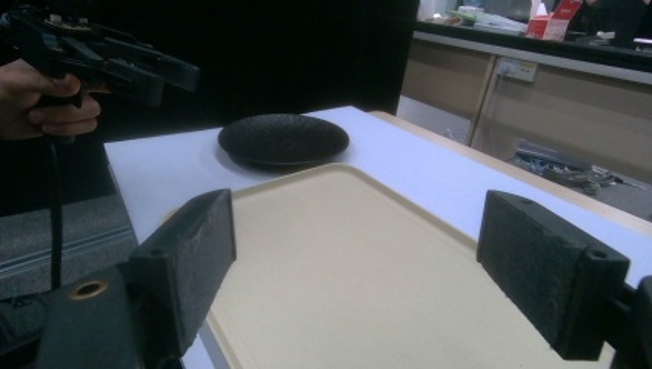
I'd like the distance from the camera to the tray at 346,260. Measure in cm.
About 33.4 cm
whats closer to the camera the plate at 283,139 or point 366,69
The plate at 283,139
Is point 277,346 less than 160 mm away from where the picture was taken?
No
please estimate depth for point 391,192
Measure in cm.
About 43.3 cm
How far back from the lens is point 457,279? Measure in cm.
About 32.3 cm
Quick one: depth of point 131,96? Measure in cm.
About 26.0 cm
